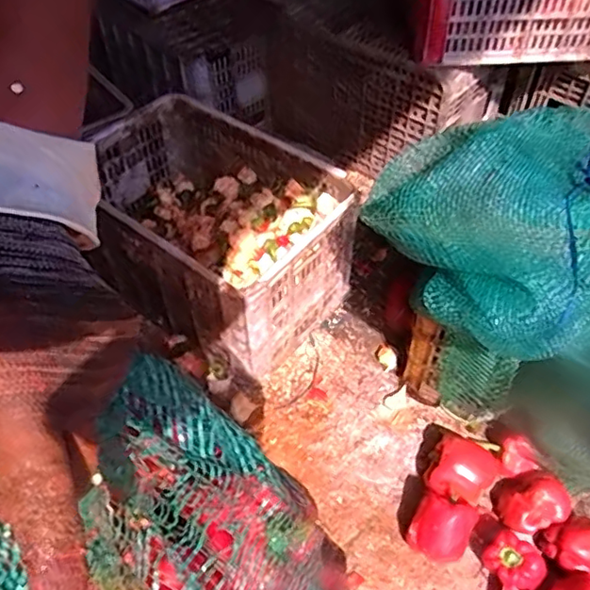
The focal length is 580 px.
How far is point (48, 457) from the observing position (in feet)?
0.610

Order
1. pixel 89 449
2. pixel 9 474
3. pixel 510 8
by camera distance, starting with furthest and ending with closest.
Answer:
pixel 510 8, pixel 89 449, pixel 9 474

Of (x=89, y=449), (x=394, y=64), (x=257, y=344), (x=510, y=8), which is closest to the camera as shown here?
(x=89, y=449)

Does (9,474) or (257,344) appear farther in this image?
(257,344)

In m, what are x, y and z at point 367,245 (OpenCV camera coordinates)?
(0.169, -0.116, 1.364)

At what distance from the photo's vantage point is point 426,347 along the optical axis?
1017 mm

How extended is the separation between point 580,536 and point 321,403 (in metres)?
0.471

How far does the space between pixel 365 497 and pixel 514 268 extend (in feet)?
1.715

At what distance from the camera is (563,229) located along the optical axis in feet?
2.211

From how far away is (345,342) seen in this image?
119.9 cm

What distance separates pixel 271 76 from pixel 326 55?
19.5cm

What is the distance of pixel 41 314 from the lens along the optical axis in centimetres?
21.2

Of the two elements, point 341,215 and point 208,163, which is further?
point 208,163

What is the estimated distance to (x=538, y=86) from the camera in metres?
1.359

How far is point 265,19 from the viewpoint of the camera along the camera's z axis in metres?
1.495

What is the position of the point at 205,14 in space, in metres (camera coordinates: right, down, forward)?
(-0.233, -0.734, 1.523)

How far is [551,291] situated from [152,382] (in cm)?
48.8

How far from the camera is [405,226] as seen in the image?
29.00 inches

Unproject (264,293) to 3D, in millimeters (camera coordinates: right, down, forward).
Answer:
(-51, -2, 966)

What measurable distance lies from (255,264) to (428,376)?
0.379 meters

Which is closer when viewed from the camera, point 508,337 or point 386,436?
point 508,337

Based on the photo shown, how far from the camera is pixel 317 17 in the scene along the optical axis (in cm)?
137.1

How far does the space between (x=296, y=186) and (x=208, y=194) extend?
31.6 cm
